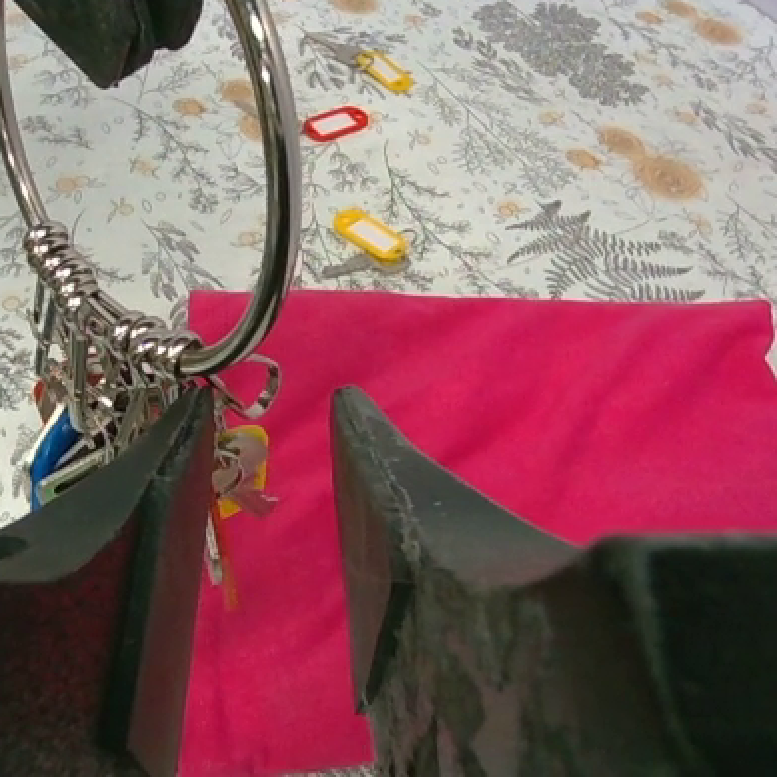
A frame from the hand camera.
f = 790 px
Suppose a toy car drives from the magenta cloth @ <604, 418> straight to the photo's left side. Does it have to cross the middle of the photo? -> yes
Suppose a toy car drives from the magenta cloth @ <604, 418> straight to the photo's right side. Does it have to cross the middle of the photo? -> no
